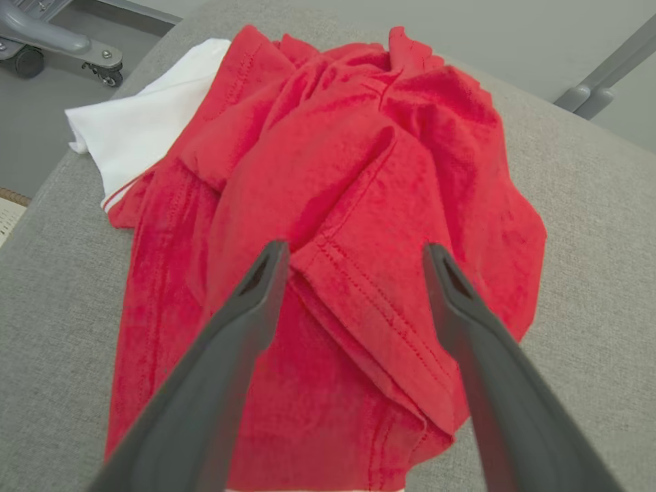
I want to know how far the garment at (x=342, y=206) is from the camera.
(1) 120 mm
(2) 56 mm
1
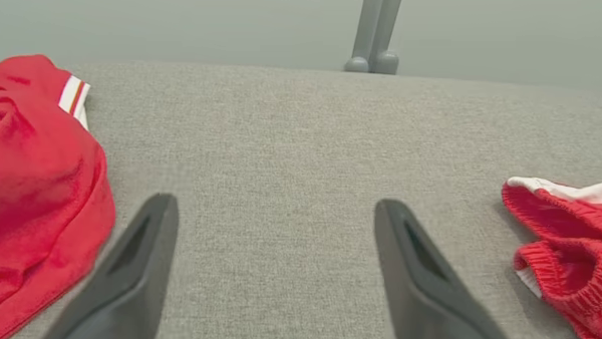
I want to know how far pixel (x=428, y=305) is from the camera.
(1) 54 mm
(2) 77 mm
2
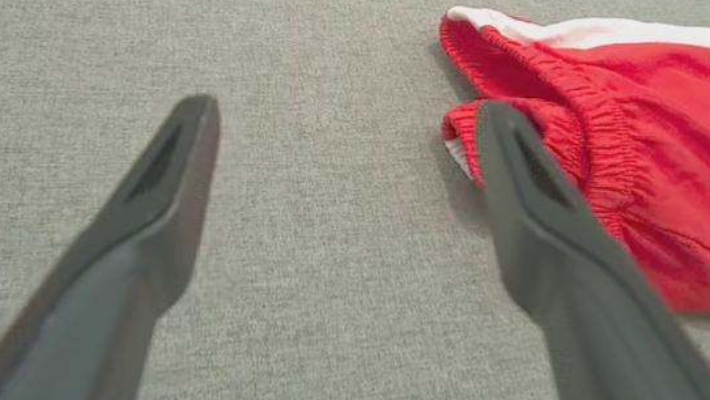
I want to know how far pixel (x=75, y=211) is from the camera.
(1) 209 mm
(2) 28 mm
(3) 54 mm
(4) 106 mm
1
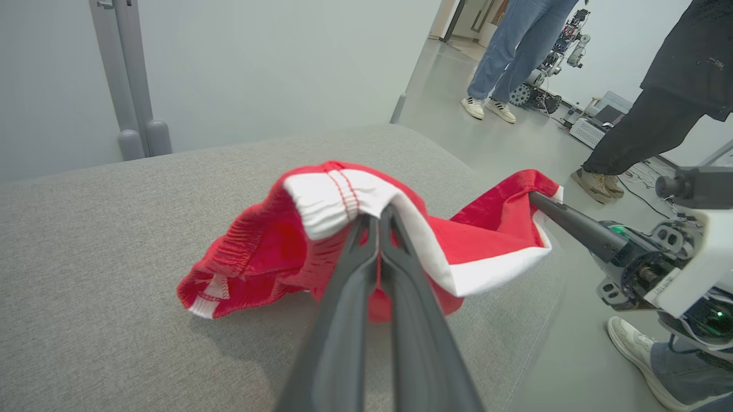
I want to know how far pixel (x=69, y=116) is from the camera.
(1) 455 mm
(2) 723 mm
1
